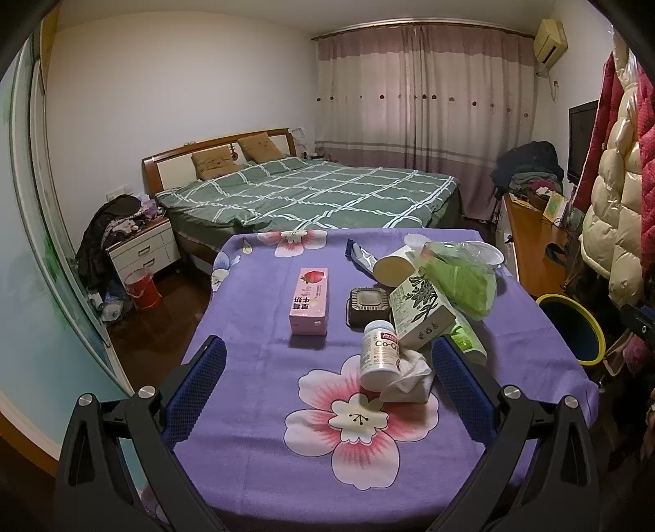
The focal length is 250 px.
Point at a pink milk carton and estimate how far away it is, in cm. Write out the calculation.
Location: (308, 316)
Opposite edges: (292, 301), (327, 302)
Apparent size = sqrt((327 - 292)**2 + (302 - 301)**2) = 35 px
Real size ~ 5.1 cm
Distance from the camera = focal length * real size / apparent size = 250 * 5.1 / 35 = 36.4 cm
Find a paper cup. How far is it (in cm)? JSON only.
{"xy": [396, 267], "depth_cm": 41.1}
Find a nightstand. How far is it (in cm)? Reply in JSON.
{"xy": [151, 248], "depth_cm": 164.2}
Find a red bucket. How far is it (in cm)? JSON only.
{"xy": [139, 285], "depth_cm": 143.2}
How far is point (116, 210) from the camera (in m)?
1.391
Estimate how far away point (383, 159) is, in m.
3.053
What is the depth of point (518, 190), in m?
1.635
